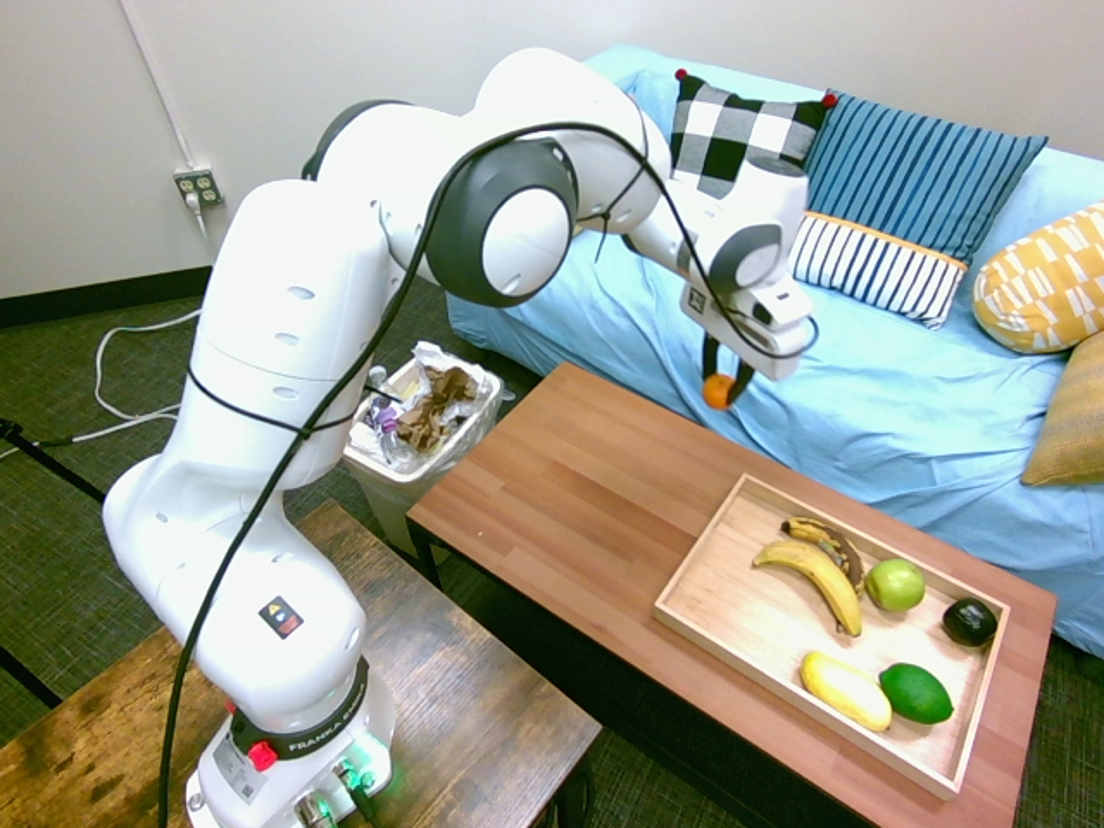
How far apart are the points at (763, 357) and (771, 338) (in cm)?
3.6
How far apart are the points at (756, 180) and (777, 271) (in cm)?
12.6
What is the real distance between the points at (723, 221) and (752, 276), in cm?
7.2
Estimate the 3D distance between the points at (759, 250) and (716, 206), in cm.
7.5
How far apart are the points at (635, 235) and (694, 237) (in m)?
0.199
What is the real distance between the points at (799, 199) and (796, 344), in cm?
18.1
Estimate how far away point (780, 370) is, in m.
0.896
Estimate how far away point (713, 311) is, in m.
0.966
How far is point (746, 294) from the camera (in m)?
0.870
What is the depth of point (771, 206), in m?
0.781
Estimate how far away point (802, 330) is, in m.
0.883
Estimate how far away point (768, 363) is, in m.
0.909
